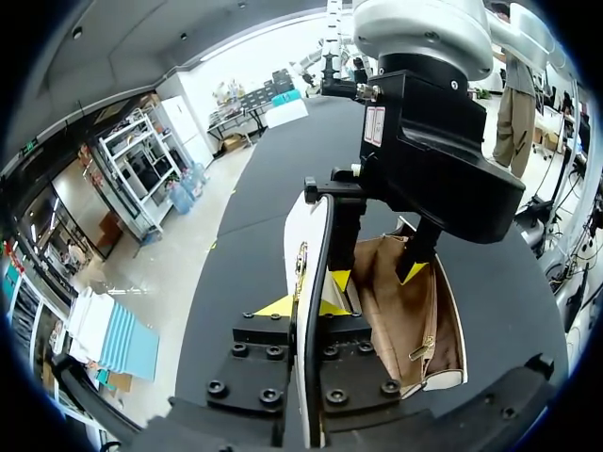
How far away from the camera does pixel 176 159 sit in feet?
11.63

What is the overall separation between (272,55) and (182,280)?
5.31 m

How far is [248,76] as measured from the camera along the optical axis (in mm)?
4023

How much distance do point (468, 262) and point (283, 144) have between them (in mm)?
920

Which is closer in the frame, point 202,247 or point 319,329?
point 319,329

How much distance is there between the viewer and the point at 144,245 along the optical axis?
8.778 feet

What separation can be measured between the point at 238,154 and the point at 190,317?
4.47 metres

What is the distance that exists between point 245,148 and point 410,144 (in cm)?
496.3

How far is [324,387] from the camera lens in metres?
0.05

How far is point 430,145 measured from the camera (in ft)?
0.23

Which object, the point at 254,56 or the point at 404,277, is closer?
the point at 404,277

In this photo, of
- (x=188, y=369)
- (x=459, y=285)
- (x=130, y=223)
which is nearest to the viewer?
(x=459, y=285)

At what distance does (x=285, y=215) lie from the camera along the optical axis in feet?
1.64

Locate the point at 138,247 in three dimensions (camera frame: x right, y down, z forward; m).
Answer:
(-2.908, 0.412, 2.661)

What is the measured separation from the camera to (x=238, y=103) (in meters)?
4.39

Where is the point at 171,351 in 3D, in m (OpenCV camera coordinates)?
(-1.038, 1.026, 1.102)

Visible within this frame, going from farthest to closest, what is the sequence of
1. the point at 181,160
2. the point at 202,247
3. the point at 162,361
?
the point at 181,160 → the point at 202,247 → the point at 162,361

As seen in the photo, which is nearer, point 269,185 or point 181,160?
point 269,185

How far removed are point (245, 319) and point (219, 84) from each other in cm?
590.9

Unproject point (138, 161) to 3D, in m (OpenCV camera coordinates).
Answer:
(-2.988, -1.154, 2.635)

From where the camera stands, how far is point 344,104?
1.27m

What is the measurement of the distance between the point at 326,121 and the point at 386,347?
3.666ft

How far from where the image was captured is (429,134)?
75mm
